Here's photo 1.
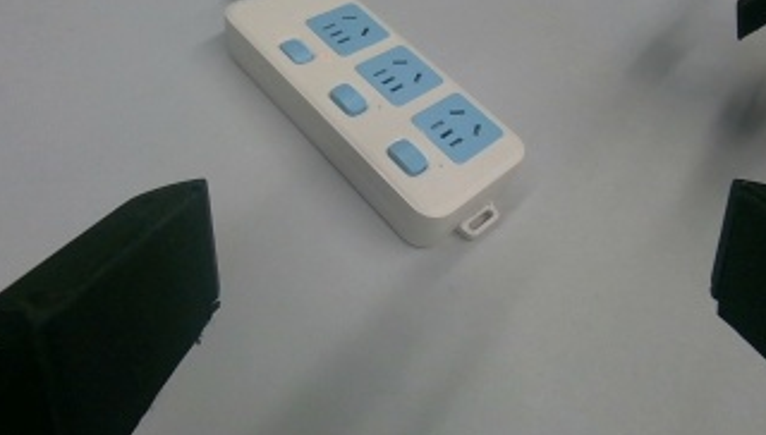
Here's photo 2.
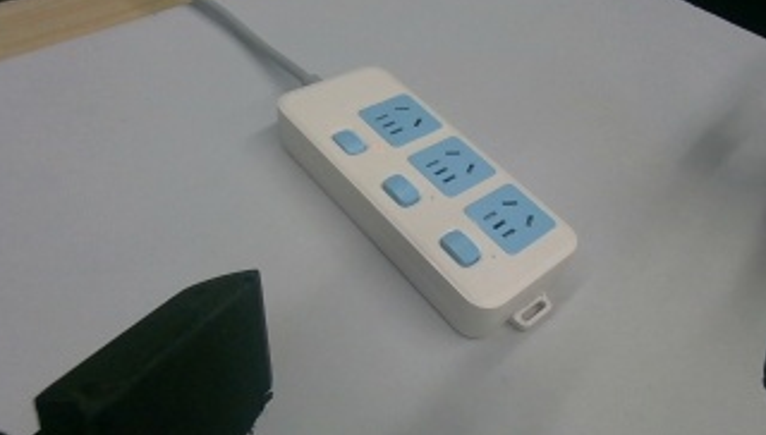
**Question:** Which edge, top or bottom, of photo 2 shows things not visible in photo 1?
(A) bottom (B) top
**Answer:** B

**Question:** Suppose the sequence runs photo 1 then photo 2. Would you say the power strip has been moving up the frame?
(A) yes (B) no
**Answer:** B

